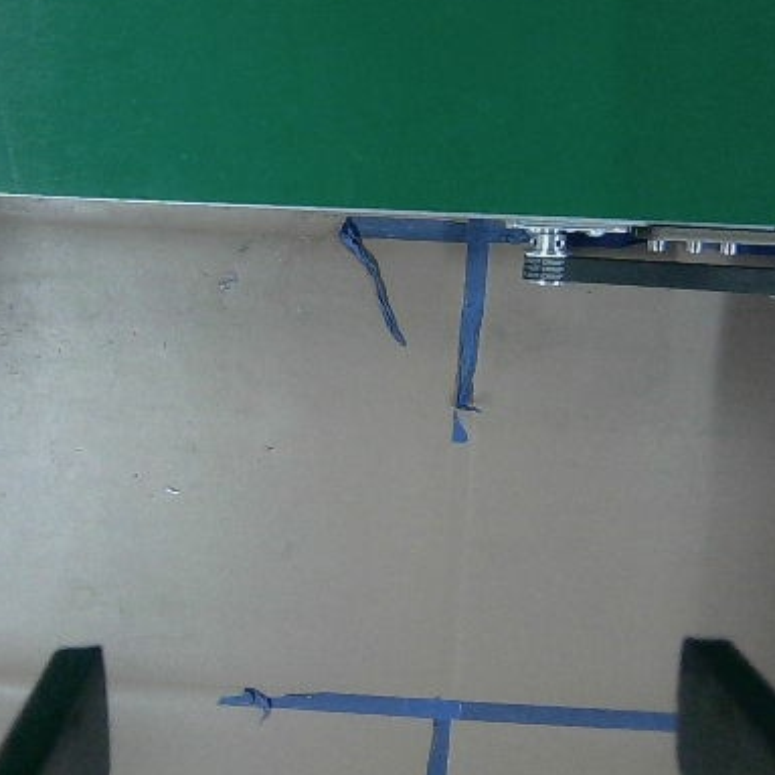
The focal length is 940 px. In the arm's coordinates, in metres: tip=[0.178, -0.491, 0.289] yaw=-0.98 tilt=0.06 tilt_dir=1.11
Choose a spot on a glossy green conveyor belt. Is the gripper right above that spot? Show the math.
Glossy green conveyor belt: at (500, 27)
Where the gripper would land: (363, 407)
Offset right in the picture ≈ 0.056 m
Offset up in the picture ≈ 0.159 m
Picture right, in the arm's axes = (cos(yaw), sin(yaw)) = (cos(-0.98), sin(-0.98)) = (0.557, -0.830)
Picture up, in the arm's axes = (-sin(yaw), cos(yaw)) = (0.830, 0.557)
Move = offset right · picture right + offset up · picture up = 0.056 · (0.557, -0.830) + 0.159 · (0.830, 0.557) = (0.163, 0.042) m
New position = tip + move = (0.178, -0.491) + (0.163, 0.042) = (0.341, -0.449) m
Distance to move = √(0.163² + 0.042²) = 0.168 m
Lined up (within 0.02 m)? 0.168 ≥ 0.02, so no
